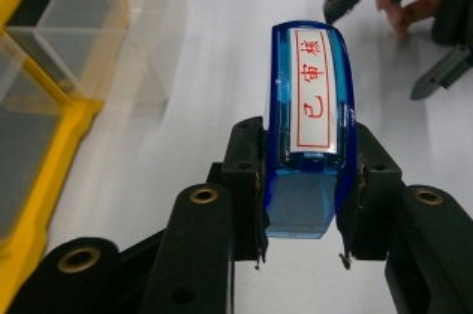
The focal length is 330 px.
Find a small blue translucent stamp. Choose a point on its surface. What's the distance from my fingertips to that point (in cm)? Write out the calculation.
Where the fingertips would meet: pixel (294, 156), depth ≈ 11.4 cm
Small blue translucent stamp: pixel (312, 151), depth ≈ 7.9 cm
Ahead = object depth − fingertip depth = 7.9 − 11.4 = -3.5 cm
Right of the fingertips ≈ 0.1 cm
Down from the fingertips ≈ -0.3 cm
Distance = √(ahead² + right² + down²) = √((-3.5)² + 0.1² + (-0.3)²) = 3.5 cm
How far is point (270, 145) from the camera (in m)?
0.082
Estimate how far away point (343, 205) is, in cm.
9.0
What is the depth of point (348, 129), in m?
0.082
